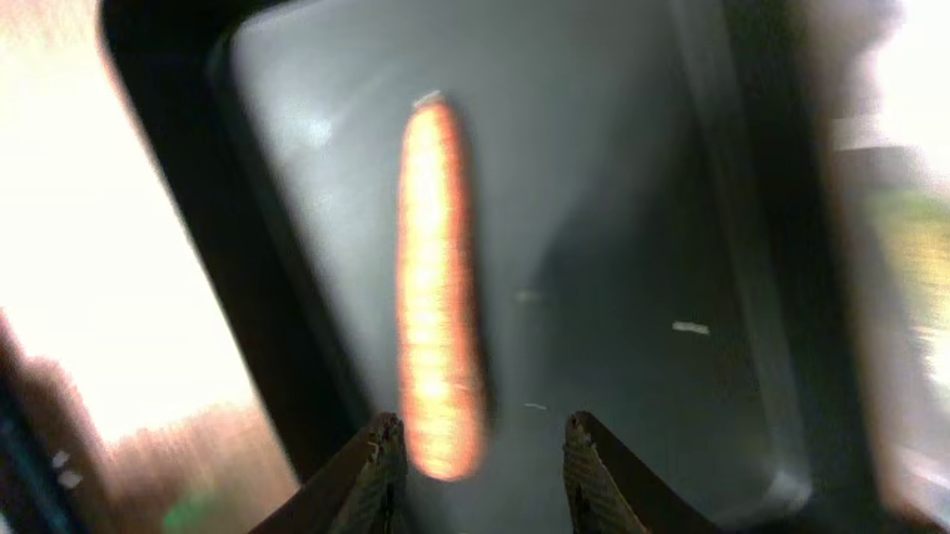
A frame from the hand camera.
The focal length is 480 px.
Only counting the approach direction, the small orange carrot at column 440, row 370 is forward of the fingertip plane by 61 millimetres.
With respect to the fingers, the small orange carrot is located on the left.
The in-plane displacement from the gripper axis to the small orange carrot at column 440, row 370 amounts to 12 millimetres left and 31 millimetres down.
